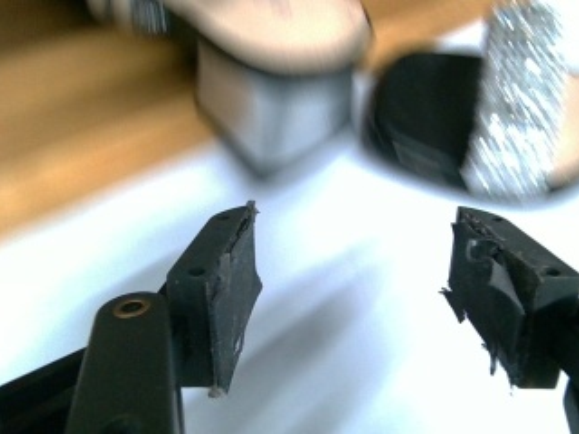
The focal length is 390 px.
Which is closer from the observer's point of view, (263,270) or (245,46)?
(245,46)

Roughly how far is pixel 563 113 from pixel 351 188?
0.116 m

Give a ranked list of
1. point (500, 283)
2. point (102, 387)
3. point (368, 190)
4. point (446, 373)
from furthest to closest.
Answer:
point (368, 190) → point (446, 373) → point (500, 283) → point (102, 387)

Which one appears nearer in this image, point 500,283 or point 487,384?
point 500,283

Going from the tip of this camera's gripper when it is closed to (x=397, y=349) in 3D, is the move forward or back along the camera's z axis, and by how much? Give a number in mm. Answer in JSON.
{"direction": "forward", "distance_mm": 30}

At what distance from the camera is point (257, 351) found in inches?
5.43

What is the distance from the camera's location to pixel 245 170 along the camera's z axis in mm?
171

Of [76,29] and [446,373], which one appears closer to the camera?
[446,373]

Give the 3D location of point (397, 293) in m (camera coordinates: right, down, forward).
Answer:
(0.043, 0.030, 0.152)

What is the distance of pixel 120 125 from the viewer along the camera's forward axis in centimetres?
16.7

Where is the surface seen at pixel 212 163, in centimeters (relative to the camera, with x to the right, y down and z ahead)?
(-3.2, -2.3, 17.1)

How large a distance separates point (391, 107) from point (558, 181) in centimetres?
8.2

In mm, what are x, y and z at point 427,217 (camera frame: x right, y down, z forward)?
(62, 0, 169)

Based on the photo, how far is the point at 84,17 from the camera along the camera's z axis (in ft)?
0.636

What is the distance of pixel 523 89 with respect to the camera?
0.153 meters

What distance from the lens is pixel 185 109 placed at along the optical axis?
6.75 inches

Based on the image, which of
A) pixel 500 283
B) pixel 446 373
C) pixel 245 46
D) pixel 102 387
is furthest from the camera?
pixel 446 373

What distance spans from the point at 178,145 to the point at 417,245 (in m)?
0.107

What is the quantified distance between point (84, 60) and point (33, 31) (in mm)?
28

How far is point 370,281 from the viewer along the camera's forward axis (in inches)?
6.04

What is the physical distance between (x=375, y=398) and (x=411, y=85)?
134 mm

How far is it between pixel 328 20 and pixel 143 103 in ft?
0.293

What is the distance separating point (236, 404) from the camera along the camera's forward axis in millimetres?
130

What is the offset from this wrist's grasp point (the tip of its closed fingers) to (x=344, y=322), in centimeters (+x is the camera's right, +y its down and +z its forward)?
(0.2, 3.2, 3.3)

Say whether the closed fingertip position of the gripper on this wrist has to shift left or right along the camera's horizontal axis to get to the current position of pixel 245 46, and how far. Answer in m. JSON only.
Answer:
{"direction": "left", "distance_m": 0.032}

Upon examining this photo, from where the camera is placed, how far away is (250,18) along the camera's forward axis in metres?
0.124

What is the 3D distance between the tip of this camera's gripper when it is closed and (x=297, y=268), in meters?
0.045
